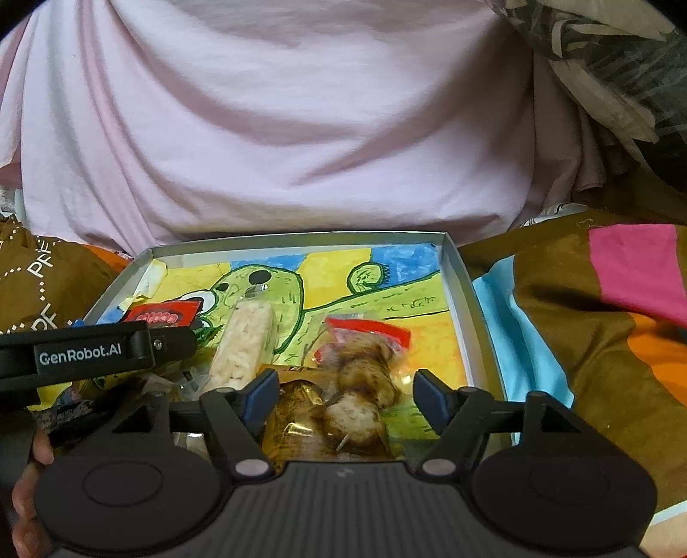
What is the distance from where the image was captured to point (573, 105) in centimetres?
26.9

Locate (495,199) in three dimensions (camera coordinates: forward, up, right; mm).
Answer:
(304, 107, 161)

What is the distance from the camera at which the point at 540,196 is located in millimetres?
307

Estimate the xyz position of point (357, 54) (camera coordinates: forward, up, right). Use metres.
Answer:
(0.285, 0.278, 0.012)

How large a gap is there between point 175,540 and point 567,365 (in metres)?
0.204

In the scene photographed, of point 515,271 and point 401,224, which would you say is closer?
point 515,271

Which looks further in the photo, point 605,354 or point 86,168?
point 86,168

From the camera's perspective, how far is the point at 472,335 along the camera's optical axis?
0.205 m

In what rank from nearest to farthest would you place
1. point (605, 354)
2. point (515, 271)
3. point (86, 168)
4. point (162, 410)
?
point (162, 410)
point (605, 354)
point (515, 271)
point (86, 168)

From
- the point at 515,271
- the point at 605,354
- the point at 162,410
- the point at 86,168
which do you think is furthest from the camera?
the point at 86,168

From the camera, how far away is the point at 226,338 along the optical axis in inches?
7.50

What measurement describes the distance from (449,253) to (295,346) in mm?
156

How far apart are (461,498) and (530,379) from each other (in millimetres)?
164

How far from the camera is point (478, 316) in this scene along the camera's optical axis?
0.197 m

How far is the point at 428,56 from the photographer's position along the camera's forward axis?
0.278 meters

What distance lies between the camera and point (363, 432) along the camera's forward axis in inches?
5.30

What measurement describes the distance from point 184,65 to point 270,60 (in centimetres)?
10.6

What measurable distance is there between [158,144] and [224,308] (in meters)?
0.214

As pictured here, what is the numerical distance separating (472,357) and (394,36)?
362 millimetres

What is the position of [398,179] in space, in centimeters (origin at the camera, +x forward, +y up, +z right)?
(31.0, 12.3, 5.4)

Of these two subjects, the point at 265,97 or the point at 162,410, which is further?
the point at 265,97

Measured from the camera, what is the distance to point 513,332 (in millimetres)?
195

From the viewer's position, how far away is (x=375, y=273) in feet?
0.960
